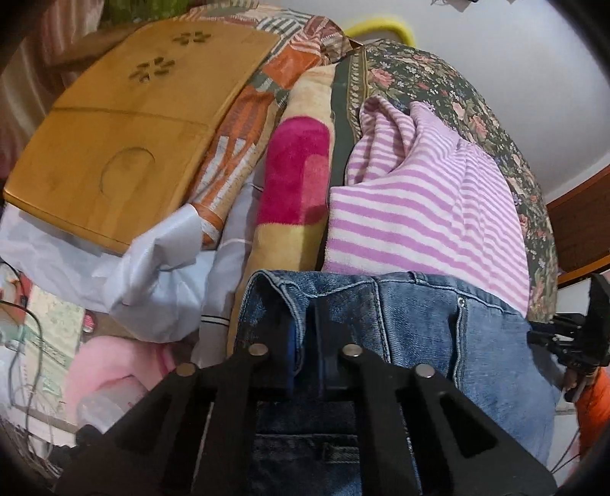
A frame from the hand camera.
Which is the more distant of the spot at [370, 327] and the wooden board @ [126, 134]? the wooden board @ [126, 134]
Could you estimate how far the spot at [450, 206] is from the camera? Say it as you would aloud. seventeen centimetres
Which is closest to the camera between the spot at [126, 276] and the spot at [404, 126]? the spot at [126, 276]
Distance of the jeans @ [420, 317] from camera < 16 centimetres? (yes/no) yes
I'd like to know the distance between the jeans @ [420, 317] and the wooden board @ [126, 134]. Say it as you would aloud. thirty-three centimetres
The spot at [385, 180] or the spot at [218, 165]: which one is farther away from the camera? the spot at [218, 165]
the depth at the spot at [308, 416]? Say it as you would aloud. nine centimetres
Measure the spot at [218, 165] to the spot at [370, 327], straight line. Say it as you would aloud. twenty-five centimetres
